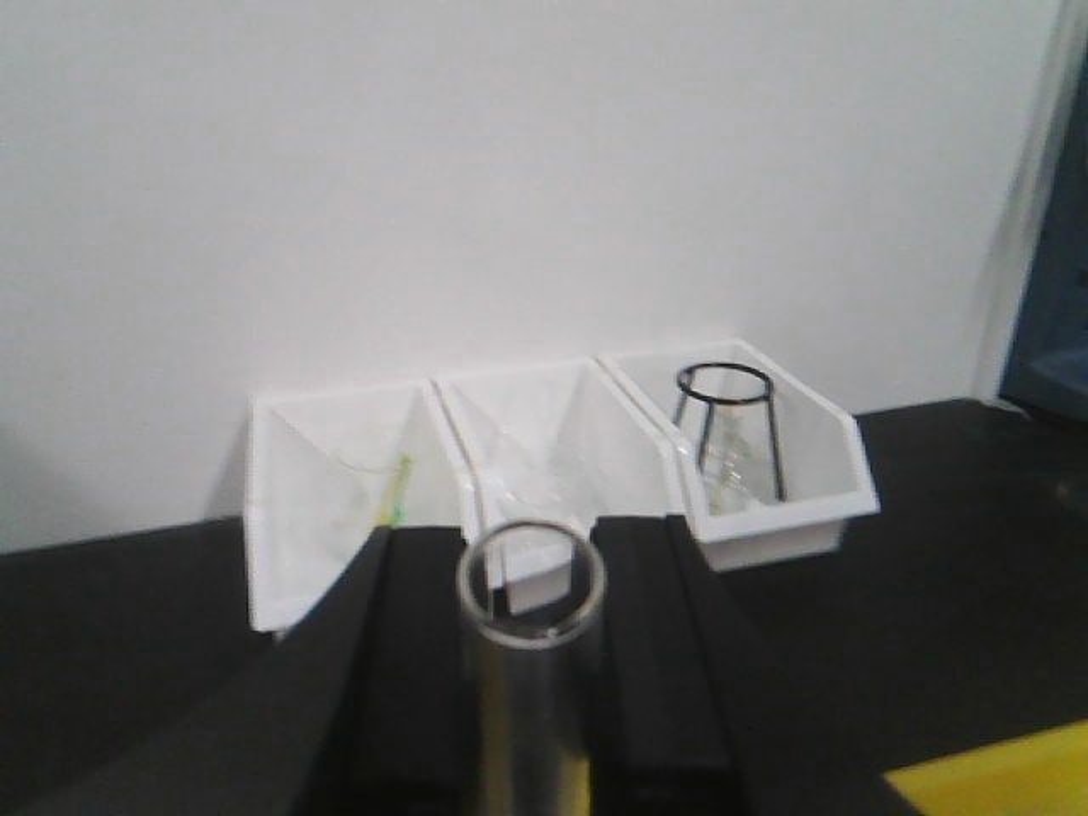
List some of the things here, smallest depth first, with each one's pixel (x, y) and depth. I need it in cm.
1. white plastic bin: [828, 476], 70.4 cm
2. white plastic bin: [325, 471], 75.3 cm
3. white plastic bin: [561, 442], 81.4 cm

